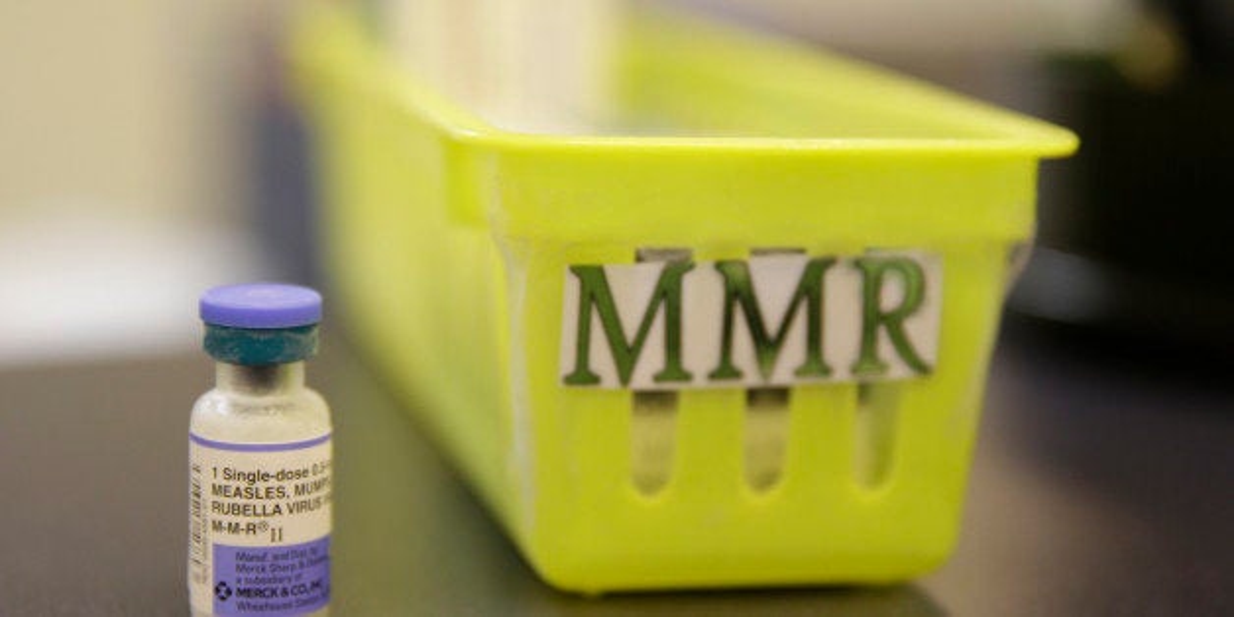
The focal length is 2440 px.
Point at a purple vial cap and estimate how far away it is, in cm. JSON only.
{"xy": [262, 305], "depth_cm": 28.5}
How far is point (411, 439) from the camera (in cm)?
38.3
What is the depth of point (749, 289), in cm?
29.5
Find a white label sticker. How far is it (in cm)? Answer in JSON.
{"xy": [753, 323], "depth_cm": 29.6}
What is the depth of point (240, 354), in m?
0.29
